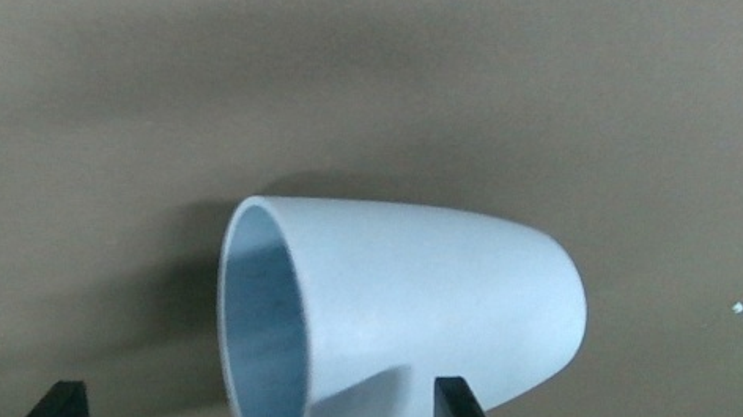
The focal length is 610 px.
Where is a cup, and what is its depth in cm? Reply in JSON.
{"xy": [351, 301], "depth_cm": 14.8}
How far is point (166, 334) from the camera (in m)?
0.21
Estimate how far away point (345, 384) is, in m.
0.15
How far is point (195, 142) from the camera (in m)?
0.19
